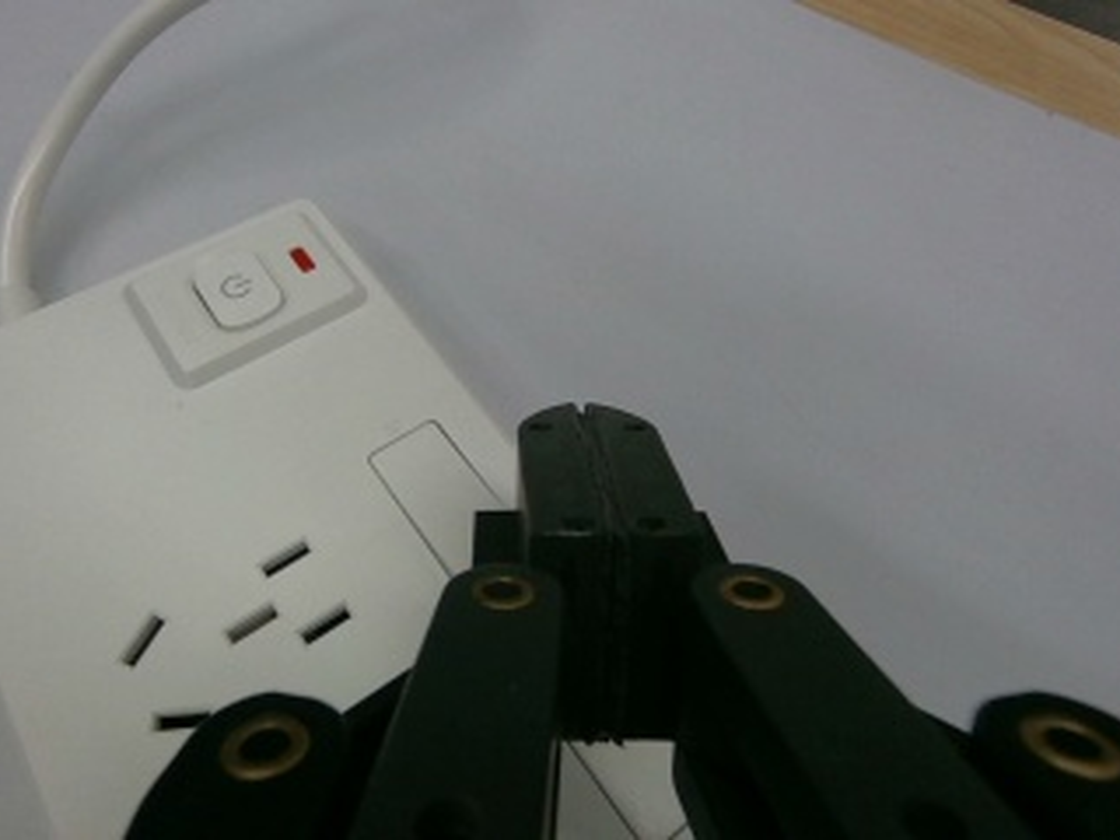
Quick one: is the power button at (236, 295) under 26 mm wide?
yep

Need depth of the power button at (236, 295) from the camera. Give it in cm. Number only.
14.1

